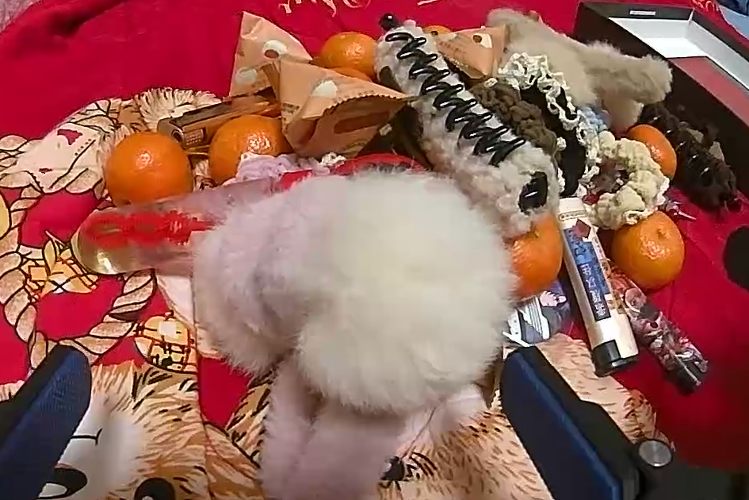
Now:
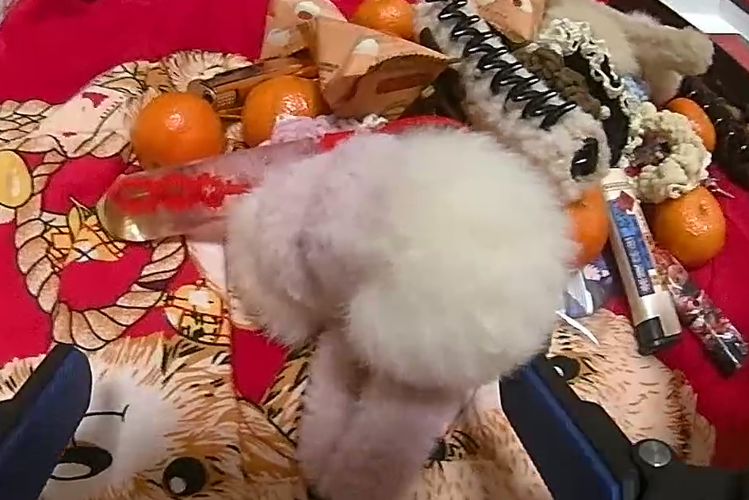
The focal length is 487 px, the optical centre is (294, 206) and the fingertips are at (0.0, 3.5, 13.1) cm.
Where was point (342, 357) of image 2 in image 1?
[298, 384]
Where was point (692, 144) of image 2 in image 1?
[649, 171]
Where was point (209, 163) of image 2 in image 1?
[177, 201]
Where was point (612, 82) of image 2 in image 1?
[568, 114]
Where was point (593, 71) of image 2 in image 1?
[549, 104]
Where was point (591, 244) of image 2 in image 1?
[540, 273]
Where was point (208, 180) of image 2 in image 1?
[175, 217]
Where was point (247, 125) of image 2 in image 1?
[214, 162]
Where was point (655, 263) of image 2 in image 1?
[612, 288]
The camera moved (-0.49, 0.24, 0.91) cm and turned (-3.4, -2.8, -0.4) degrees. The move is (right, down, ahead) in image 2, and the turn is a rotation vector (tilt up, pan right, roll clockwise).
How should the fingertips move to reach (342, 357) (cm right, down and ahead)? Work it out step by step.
In image 1: (298, 384)
Lens distortion: small
Without the rotation = (298, 384) rotated by (3.4, 2.8, 0.4) degrees = (320, 352)
Shift in x = 320 - 342 = -22 px
Pixels from centre = 320 - 294 = 26 px
Depth = (focal length * move right - pixels from centre * move ahead) / shift = (487 * (-0.49) - 26 * 0.91) / (-22) = (-238.63 - 23.66) / (-22) = -262.29 / (-22) = 11.9 cm
Right of the camera ≈ 1.2 cm
Down from the camera ≈ 3.9 cm
From the fingertips = (right, down, depth) - fingertips = (1.2, 3.9, 11.9) - (0.0, 3.5, 13.1) = (1.2, 0.4, -1.2) cm
Would the fingertips close on that exact spot? yes
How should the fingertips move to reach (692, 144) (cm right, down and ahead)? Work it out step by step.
In image 1: (649, 171)
Lens distortion: too large to triangulate
Estimated depth ≈ 16.4 cm
Right of the camera ≈ 18.0 cm
Down from the camera ≈ -2.8 cm
From the fingertips = (right, down, depth) - fingertips = (18.0, -2.8, 16.4) - (0.0, 3.5, 13.1) = (18.0, -6.3, 3.3) cm
Would the fingertips close on that exact spot? no
